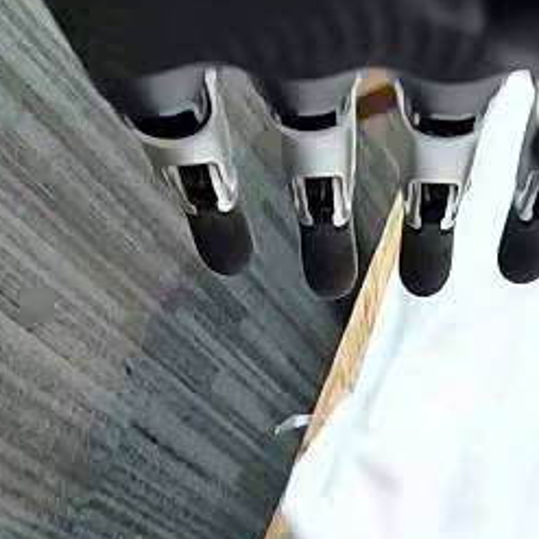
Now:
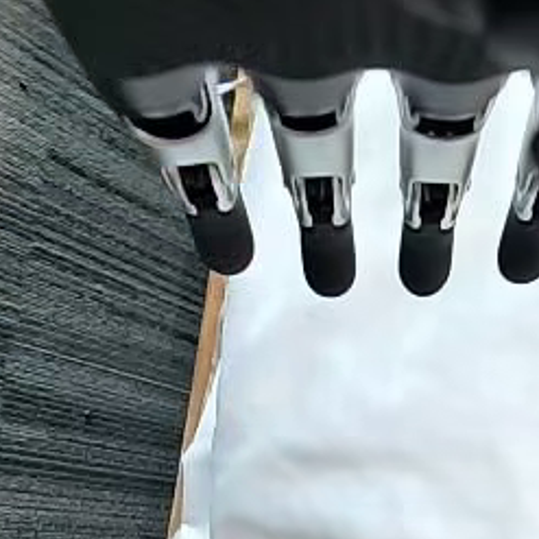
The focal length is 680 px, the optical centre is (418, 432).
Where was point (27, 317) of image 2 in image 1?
out of view
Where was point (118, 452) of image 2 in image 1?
out of view
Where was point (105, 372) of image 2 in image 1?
out of view
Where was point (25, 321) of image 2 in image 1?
out of view
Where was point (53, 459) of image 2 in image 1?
out of view
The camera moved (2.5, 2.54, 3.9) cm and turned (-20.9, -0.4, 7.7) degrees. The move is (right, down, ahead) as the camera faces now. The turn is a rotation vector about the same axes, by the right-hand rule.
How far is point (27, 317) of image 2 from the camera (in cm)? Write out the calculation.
Same point in image 1: out of view, so can't triangulate
Estimated depth ≈ 60.3 cm
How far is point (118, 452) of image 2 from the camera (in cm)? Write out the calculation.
Same point in image 1: out of view, so can't triangulate
Estimated depth ≈ 68.9 cm
